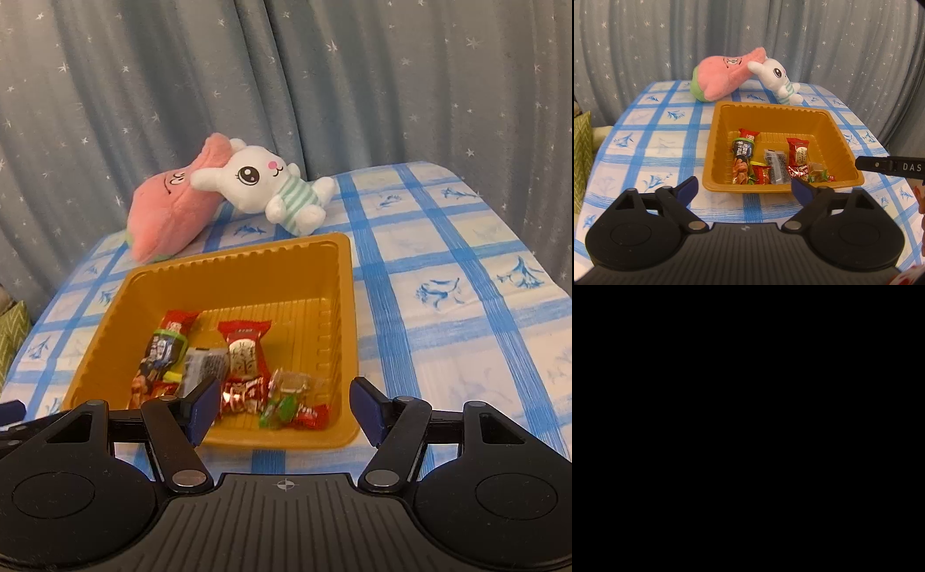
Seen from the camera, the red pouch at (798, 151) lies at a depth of 30 centimeters.
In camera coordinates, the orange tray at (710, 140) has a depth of 27 centimeters.
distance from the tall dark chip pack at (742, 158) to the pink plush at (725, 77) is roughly 25 centimeters
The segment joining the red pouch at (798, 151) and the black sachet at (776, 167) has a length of 6 centimeters.
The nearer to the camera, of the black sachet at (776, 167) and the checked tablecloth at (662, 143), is the black sachet.
